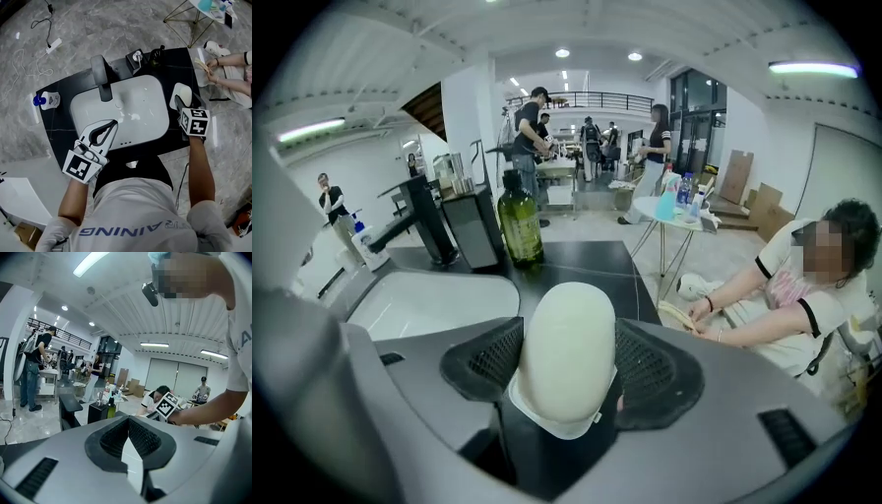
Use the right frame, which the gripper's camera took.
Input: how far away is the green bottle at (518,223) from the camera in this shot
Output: 0.21 m.
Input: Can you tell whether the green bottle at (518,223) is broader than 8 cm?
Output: No.
